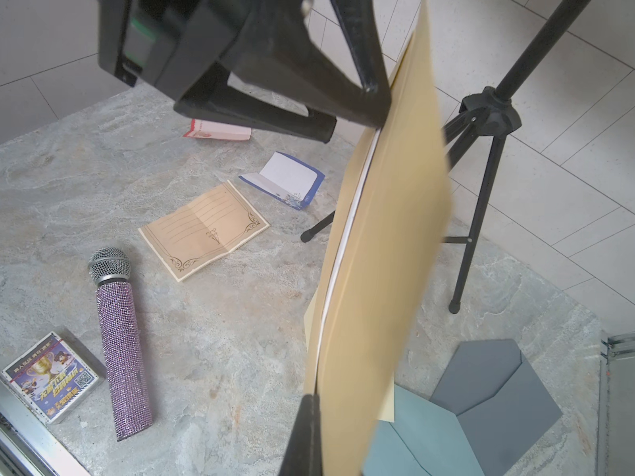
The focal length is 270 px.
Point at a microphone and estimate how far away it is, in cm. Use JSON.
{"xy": [107, 263], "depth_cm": 37.4}
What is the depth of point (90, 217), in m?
0.447
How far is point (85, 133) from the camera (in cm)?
52.2
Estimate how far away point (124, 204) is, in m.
0.470
